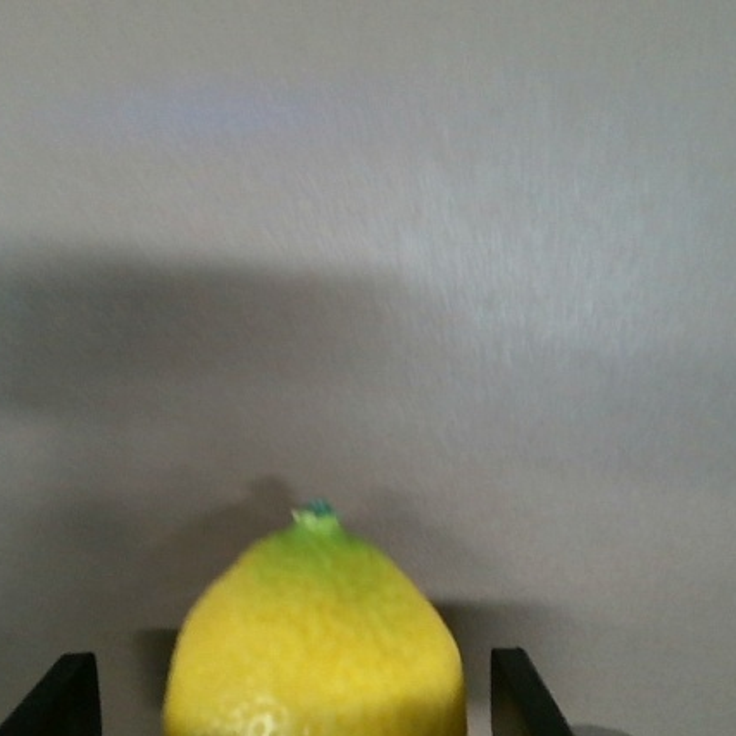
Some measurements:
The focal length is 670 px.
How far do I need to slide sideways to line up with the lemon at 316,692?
Right: 0.6 cm.
